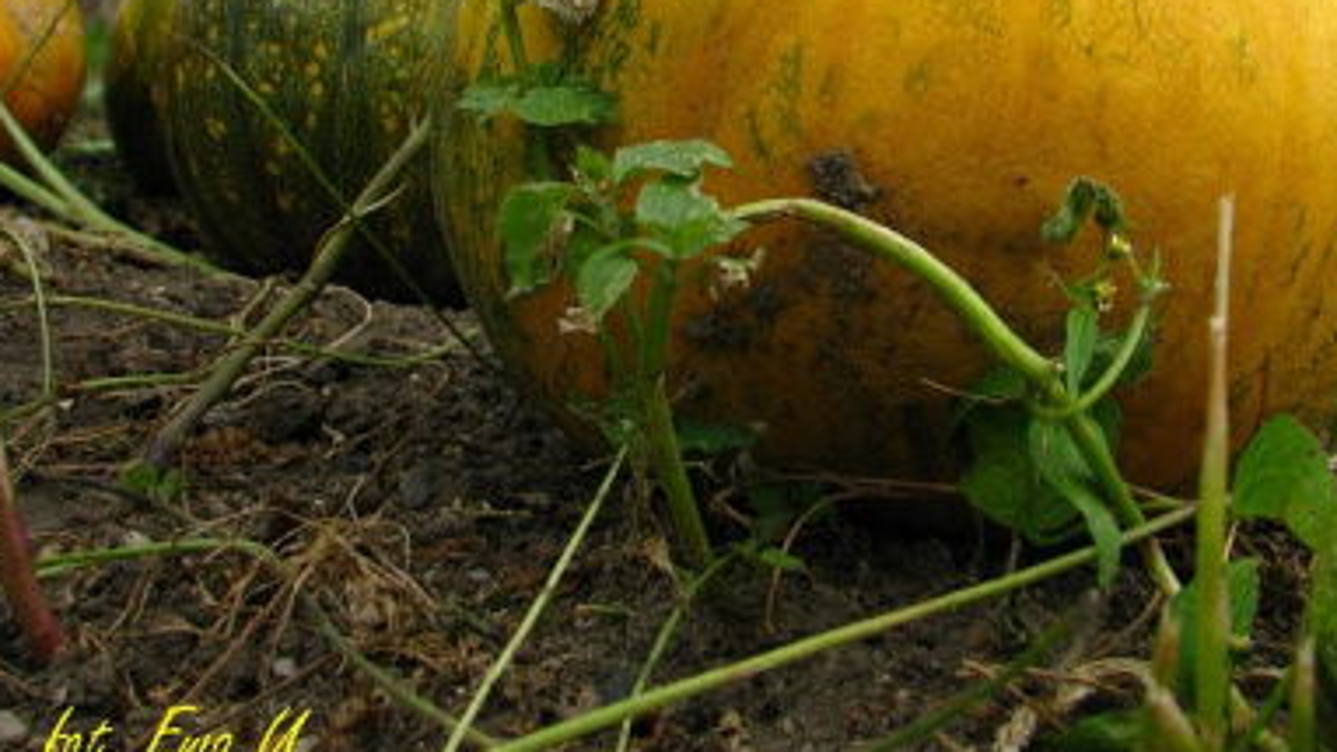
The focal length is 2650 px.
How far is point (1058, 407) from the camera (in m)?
0.72
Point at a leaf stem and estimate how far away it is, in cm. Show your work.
Position in the image: (978, 323)
Edges: (782, 197), (1139, 508)
Apparent size = sqrt((1139 - 782)^2 + (508 - 197)^2) = 473 px
True size ≈ 12.7 cm
Distance from the camera = focal length * true size / apparent size = 2650 * 12.7 / 473 = 71.2 cm
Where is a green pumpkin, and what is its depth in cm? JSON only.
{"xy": [320, 61], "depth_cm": 135.7}
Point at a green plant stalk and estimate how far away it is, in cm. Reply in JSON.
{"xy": [1216, 519], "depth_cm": 60.4}
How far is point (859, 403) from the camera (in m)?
0.84
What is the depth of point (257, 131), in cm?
137.3
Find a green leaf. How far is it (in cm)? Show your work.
Position in the image: (1076, 491)
Edges: (1041, 421), (1114, 575)
Apparent size = sqrt((1114 - 1041)^2 + (575 - 421)^2) = 170 px
True size ≈ 4.8 cm
Distance from the camera = focal length * true size / apparent size = 2650 * 4.8 / 170 = 74.8 cm
